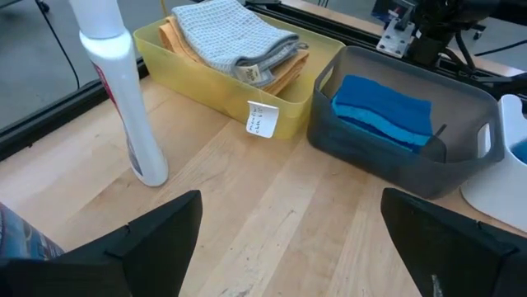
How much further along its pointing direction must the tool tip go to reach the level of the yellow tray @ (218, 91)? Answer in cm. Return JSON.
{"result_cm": 24.7}

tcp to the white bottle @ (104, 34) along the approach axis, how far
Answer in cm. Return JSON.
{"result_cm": 9.1}

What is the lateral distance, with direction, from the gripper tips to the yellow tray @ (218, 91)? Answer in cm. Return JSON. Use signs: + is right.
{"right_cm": -7.1}

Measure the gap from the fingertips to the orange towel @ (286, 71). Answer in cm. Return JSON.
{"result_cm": 27.2}

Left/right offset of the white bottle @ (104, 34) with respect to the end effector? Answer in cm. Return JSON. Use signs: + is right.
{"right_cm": -11.6}

